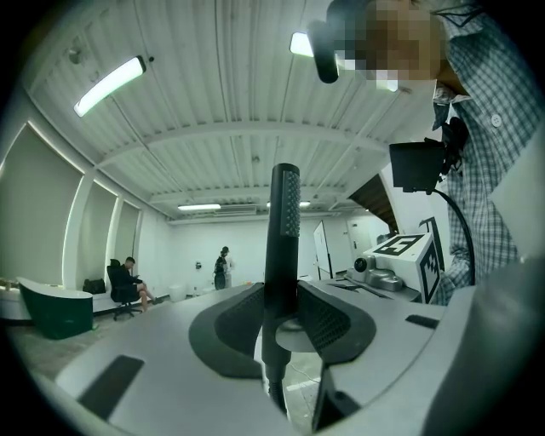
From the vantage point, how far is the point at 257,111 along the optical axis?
1370 mm

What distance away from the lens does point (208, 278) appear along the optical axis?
3.606 m

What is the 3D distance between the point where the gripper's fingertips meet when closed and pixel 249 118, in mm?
1955

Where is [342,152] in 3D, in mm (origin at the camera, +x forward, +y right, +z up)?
(2161, 1279, 1251)

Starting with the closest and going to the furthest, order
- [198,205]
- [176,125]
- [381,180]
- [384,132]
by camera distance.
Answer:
[176,125] → [384,132] → [381,180] → [198,205]

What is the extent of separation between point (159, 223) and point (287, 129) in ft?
14.804

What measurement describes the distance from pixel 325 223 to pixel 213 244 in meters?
4.092

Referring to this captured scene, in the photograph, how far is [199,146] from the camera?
172.6 centimetres

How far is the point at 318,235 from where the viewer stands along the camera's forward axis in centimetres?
263.9

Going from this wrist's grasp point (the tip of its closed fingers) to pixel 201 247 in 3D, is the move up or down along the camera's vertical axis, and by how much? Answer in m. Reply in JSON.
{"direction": "down", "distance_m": 0.938}

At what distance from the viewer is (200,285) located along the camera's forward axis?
3.498 metres

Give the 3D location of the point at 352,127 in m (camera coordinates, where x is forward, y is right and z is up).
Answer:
(1.590, 1.184, 1.416)

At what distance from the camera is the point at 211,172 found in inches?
94.11

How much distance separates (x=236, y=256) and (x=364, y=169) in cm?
429.2

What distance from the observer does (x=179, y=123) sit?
4.119 ft

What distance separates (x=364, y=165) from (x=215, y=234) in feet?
15.239

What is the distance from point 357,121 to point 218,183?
116.50 inches

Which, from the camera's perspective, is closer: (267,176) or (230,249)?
(267,176)

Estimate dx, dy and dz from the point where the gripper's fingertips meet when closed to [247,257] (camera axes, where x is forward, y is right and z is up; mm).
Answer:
(3881, -942, -1242)

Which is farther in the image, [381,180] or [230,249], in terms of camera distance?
[230,249]

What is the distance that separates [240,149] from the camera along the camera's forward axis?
1.949m

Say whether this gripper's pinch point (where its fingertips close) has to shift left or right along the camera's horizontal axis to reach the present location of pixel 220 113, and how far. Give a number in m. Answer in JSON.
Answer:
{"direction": "left", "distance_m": 0.719}

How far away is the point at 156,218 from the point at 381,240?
693.4 centimetres

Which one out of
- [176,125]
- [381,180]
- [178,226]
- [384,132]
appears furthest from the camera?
[178,226]

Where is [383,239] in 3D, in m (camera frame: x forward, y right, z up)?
(3.108, 3.156, -0.652)

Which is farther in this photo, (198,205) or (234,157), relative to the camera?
(198,205)

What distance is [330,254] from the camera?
440.9 centimetres
